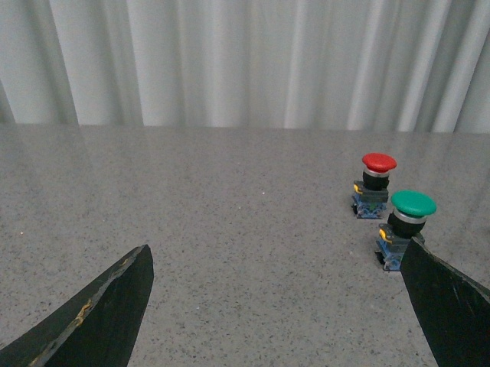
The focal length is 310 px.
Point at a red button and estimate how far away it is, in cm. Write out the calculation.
Location: (378, 162)
Edges: (363, 162), (396, 162)
Apparent size = 396 − 363 = 33 px
Actual size ≈ 3.6 cm
Distance = focal length × actual size ÷ apparent size = 310 × 3.6 ÷ 33 = 33.8 cm
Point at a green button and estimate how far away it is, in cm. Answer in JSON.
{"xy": [412, 202], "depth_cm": 27.8}
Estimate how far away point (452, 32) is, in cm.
58.5
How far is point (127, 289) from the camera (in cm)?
8.1
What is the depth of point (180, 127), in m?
0.677
